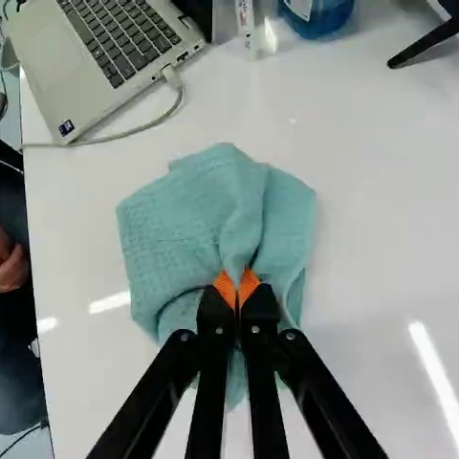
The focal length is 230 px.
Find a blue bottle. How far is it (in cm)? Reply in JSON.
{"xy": [318, 15], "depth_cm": 23.4}
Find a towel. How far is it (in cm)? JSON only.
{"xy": [193, 225], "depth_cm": 17.5}
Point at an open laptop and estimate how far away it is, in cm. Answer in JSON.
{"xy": [122, 48], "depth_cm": 28.7}
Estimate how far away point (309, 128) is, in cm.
23.6
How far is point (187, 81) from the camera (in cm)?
27.4
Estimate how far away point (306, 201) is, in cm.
18.9
